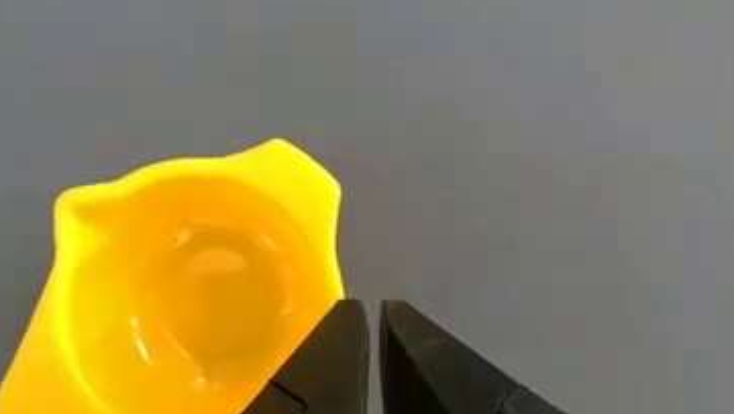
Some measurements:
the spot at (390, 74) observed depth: 6 inches
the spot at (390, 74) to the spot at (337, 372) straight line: 3 inches
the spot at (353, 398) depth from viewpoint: 3 inches
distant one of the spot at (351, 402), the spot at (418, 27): the spot at (418, 27)
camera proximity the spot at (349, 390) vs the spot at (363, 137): the spot at (349, 390)
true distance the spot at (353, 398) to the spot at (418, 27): 4 inches
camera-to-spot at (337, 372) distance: 3 inches
